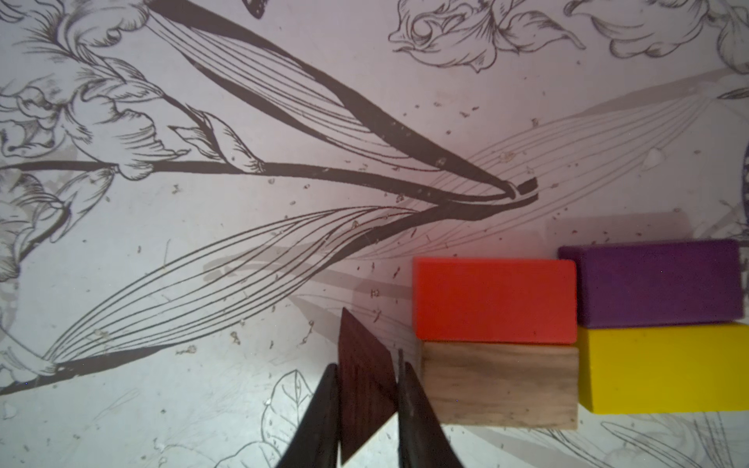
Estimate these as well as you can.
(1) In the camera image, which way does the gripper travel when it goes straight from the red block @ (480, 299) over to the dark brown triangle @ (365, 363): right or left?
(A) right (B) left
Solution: B
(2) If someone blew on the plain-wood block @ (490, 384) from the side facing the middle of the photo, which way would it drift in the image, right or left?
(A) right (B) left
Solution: A
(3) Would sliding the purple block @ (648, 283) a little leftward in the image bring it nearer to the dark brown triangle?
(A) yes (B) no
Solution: A
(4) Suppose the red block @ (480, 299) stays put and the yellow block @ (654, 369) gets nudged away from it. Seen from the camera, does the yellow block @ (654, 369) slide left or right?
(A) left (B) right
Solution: B
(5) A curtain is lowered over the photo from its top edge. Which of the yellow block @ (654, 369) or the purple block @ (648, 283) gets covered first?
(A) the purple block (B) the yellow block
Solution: A
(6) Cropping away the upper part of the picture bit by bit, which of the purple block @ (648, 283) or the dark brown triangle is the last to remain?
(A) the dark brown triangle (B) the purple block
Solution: A
